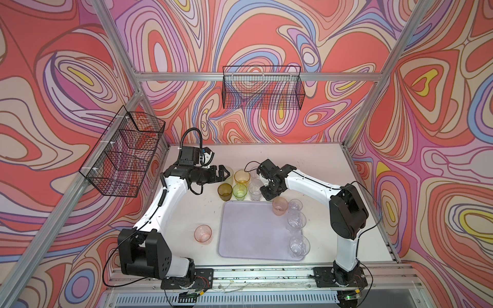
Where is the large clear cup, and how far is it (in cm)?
(299, 247), 82.5 cm
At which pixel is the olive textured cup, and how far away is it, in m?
(225, 190), 0.975 m
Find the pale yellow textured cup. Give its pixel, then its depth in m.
(229, 180), 0.945 m
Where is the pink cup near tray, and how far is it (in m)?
(202, 234), 0.861 m
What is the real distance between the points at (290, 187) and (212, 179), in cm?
29.6
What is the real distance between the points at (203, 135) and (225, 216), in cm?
55.8
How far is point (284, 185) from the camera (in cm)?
66.5
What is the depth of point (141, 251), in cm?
45.1
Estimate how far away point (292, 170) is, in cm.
66.0
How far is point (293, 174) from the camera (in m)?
0.626
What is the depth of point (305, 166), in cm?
112.4
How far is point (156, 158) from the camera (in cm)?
116.6
